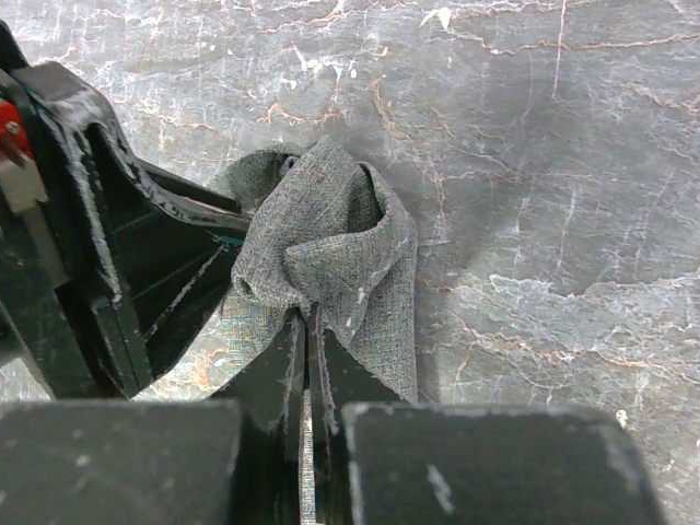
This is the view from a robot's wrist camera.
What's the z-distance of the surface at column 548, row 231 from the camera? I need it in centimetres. 16.9 cm or so.
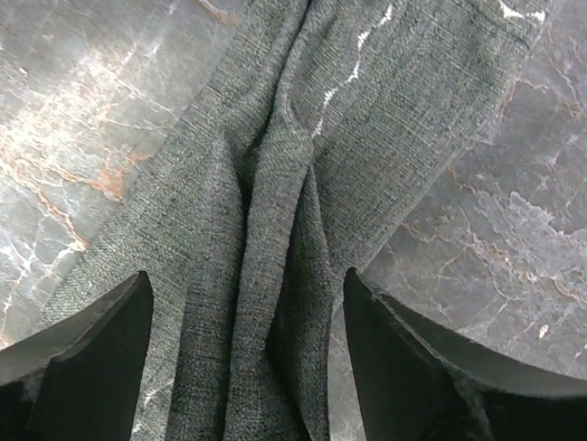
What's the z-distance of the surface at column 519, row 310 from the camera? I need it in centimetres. 20.2 cm or so.
